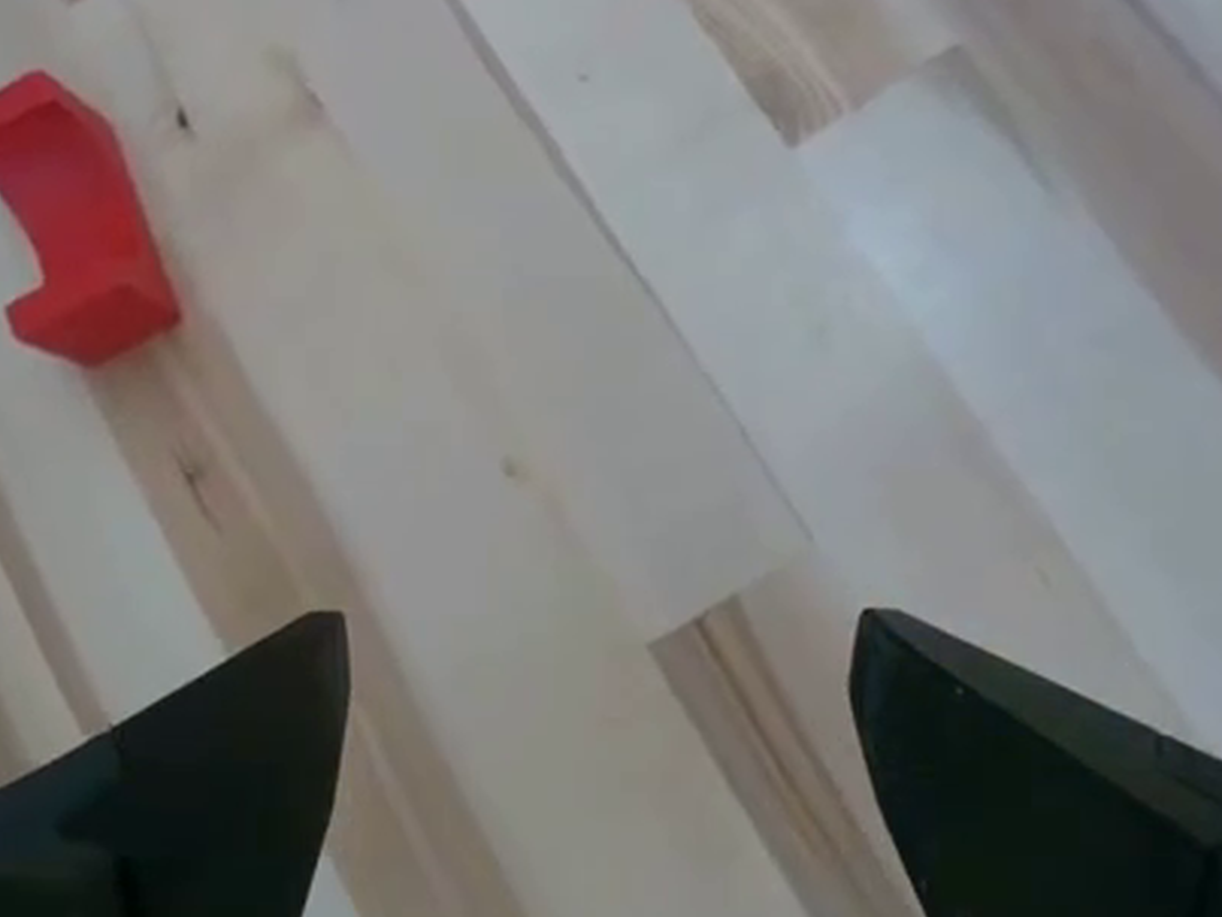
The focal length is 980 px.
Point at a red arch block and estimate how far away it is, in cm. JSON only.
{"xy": [31, 137], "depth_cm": 23.8}
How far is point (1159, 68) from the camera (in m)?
0.21
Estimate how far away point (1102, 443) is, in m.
0.20
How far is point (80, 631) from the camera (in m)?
0.25
